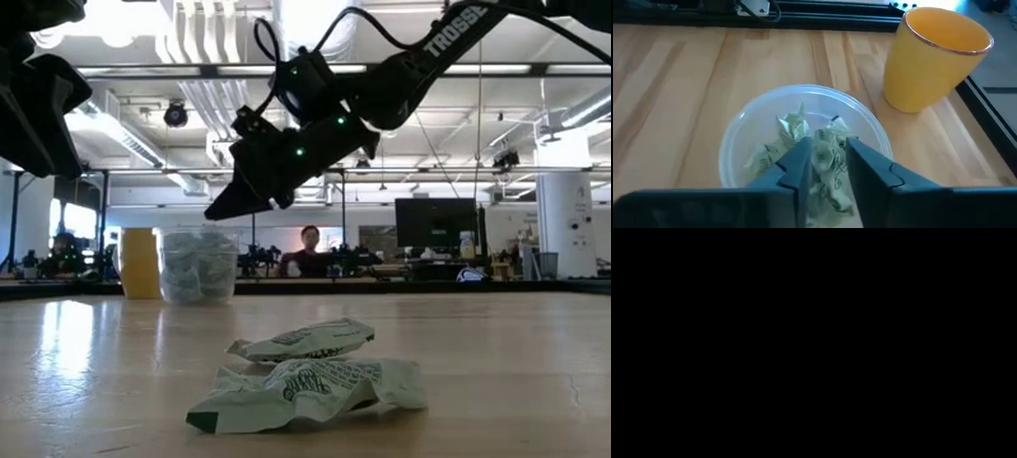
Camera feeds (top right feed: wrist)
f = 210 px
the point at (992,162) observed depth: 23.1 cm
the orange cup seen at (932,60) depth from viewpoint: 19.1 cm
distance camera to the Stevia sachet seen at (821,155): 13.4 cm
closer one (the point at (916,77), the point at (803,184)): The point at (803,184)
